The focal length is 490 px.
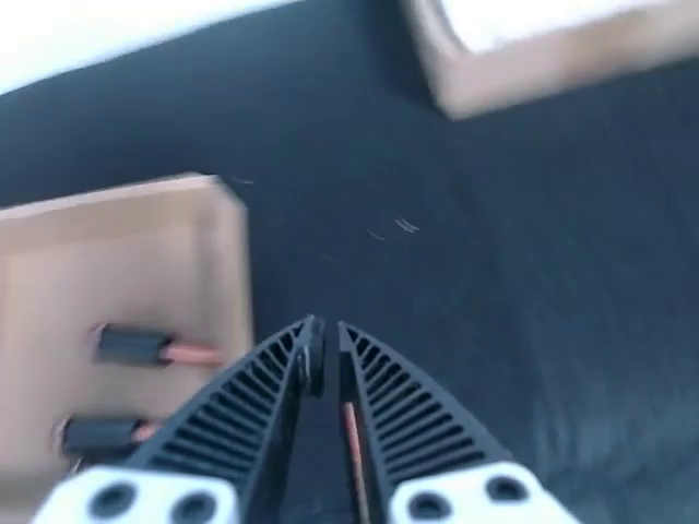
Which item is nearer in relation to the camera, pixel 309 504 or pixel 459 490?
pixel 459 490

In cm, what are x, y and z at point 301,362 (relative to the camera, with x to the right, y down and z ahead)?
(-1.0, 2.6, 12.0)

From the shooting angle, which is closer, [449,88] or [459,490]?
[459,490]

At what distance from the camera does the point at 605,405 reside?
0.225m

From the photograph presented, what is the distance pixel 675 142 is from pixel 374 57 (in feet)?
0.539

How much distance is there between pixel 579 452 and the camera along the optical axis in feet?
0.727

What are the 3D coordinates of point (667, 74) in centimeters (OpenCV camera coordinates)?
(17.0, -9.4, 25.9)

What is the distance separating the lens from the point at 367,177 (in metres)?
0.272

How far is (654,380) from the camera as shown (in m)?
0.225

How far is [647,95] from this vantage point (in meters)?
0.258

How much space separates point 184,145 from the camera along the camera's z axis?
29.4cm

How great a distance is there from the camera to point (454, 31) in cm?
22.3

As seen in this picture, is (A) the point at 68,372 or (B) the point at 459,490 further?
(A) the point at 68,372

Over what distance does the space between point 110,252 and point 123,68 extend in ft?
0.397

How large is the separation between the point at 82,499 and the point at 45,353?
239mm

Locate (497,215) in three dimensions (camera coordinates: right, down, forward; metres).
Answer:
(0.079, -0.020, 0.254)

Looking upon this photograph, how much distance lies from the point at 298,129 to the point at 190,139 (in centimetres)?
6.6

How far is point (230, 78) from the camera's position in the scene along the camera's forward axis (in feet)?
0.987

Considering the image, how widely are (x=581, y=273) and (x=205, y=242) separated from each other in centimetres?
19.5

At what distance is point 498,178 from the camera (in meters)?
0.259

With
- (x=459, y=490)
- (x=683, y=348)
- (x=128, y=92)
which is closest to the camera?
(x=459, y=490)

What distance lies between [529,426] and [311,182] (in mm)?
164

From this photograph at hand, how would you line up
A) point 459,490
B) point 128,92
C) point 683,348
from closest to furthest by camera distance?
point 459,490, point 683,348, point 128,92
